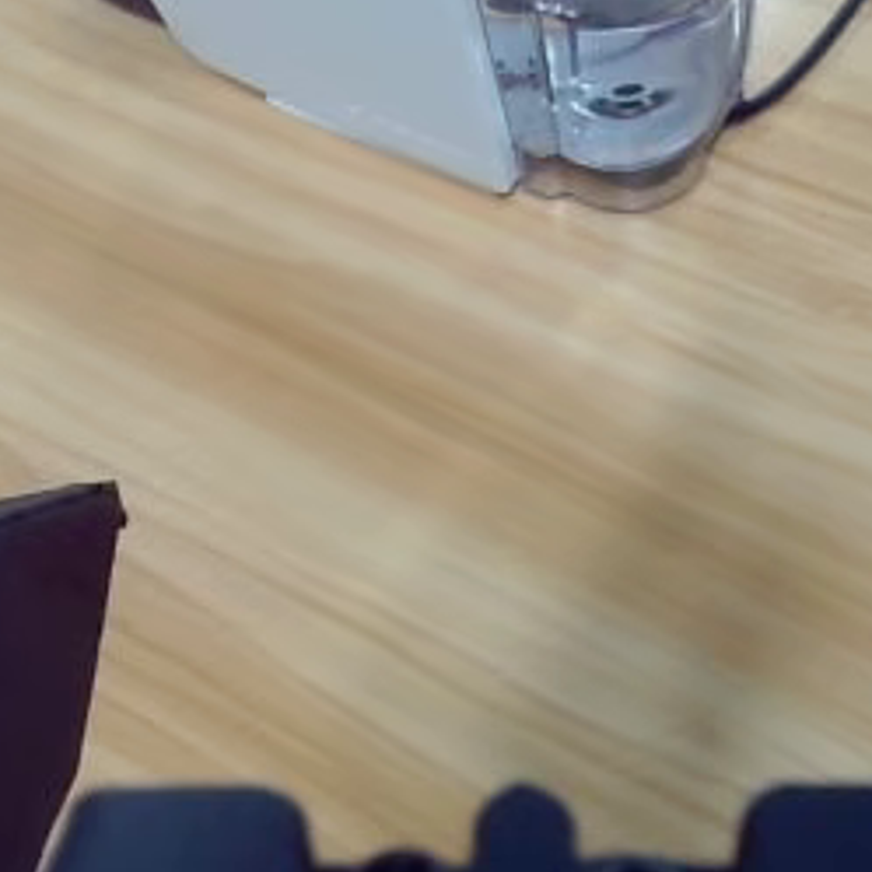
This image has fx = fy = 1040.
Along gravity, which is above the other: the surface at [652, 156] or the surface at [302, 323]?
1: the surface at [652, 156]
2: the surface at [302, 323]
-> 1
